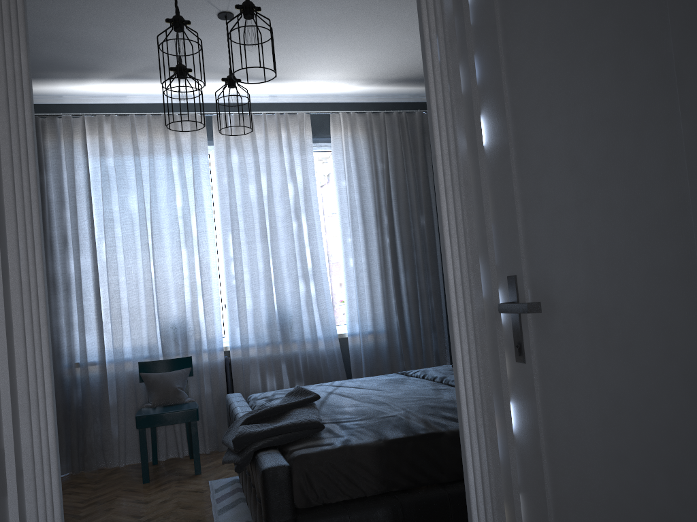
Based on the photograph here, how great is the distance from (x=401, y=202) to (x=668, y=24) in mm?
4463

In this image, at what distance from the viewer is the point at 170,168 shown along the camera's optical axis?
16.0 feet

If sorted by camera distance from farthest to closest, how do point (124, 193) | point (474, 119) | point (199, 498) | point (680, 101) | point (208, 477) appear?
point (124, 193)
point (208, 477)
point (199, 498)
point (474, 119)
point (680, 101)

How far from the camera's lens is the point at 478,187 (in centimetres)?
154

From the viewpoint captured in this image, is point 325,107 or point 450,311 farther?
point 325,107

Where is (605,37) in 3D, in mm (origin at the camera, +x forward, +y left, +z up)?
(1095, -466, 424)

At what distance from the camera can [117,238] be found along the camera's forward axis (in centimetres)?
479

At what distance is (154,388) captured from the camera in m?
4.50

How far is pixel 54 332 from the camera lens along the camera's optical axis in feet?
15.2

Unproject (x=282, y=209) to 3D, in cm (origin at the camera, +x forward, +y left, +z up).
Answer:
(513, 56, 52)

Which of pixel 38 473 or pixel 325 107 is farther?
pixel 325 107

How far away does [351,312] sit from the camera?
17.2 feet

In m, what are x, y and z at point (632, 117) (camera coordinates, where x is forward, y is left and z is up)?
(1.05, -0.49, 0.27)

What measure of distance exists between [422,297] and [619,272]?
14.2 feet

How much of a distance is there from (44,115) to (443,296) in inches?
143

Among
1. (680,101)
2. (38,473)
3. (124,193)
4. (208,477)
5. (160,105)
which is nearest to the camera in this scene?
(680,101)

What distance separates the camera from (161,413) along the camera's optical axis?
4189mm

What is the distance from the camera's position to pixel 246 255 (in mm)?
5047

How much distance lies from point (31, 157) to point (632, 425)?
1.36 metres

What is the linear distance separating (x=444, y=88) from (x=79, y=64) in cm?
367

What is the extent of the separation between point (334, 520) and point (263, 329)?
289 centimetres

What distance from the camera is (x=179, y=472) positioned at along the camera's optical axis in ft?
14.4

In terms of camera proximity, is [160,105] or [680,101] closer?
[680,101]
